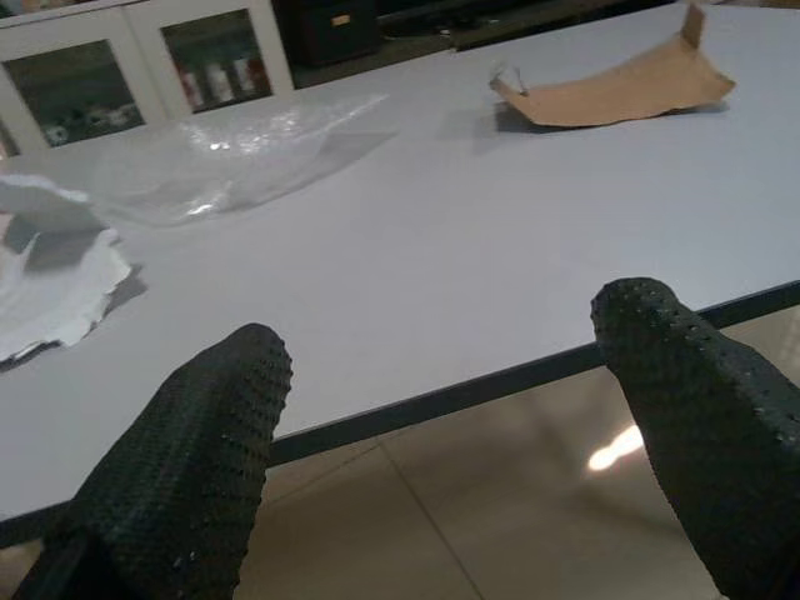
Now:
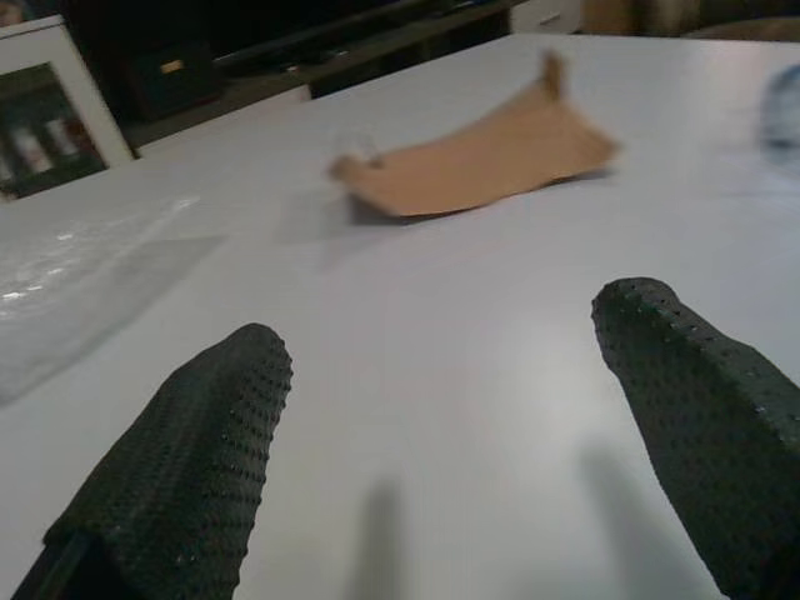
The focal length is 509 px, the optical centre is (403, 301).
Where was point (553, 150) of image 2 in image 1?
[679, 89]
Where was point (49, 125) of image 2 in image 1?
[236, 63]
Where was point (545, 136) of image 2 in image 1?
[675, 78]
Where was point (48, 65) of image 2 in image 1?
[246, 11]
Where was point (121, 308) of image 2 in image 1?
[321, 168]
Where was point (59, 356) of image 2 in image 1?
[281, 190]
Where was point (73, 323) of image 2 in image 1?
[287, 174]
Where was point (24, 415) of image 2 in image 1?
[263, 217]
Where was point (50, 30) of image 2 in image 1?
out of view
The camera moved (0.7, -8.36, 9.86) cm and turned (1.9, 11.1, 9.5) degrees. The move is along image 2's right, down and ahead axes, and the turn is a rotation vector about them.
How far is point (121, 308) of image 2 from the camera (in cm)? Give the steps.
In image 1: (321, 168)
Lens distortion: small
Without the rotation = (321, 168) rotated by (-1.9, -11.1, -9.5) degrees = (196, 203)
Parallax in y = 203 - 308 = -105 px
Pixels from centre = 203 - 301 = -98 px
Depth = (focal length · move down - pixels from centre · move ahead) / parallax = (509 · (-8.36) - (-98) · 9.86) / (-105) = (-4255.24 - (-966.28)) / (-105) = -3288.96 / (-105) = 31.3 cm
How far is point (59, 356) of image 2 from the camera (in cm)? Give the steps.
In image 1: (281, 190)
Lens distortion: small
Without the rotation = (281, 190) rotated by (-1.9, -11.1, -9.5) degrees = (155, 232)
Parallax in y = 232 - 356 = -124 px
Pixels from centre = 232 - 301 = -69 px
Depth = (focal length · move down - pixels from centre · move ahead) / parallax = (509 · (-8.36) - (-69) · 9.86) / (-124) = (-4255.24 - (-680.34)) / (-124) = -3574.9 / (-124) = 28.8 cm
